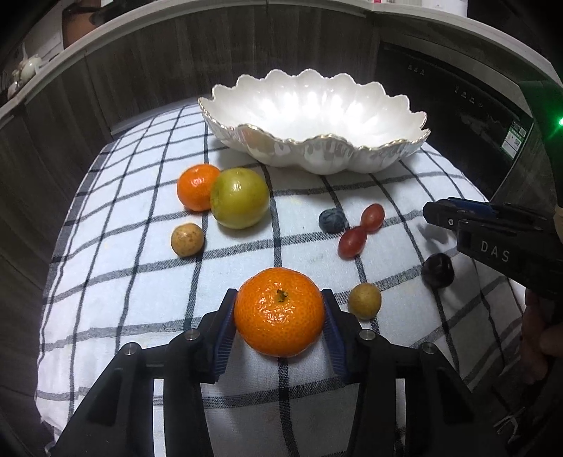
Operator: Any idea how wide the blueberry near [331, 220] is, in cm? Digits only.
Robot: 2.3
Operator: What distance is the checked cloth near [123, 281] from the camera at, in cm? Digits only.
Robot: 14.5
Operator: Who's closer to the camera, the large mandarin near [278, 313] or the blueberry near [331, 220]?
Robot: large mandarin
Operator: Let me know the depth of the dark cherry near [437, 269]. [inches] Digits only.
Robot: 5.0
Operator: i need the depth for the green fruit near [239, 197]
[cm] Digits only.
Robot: 14.8
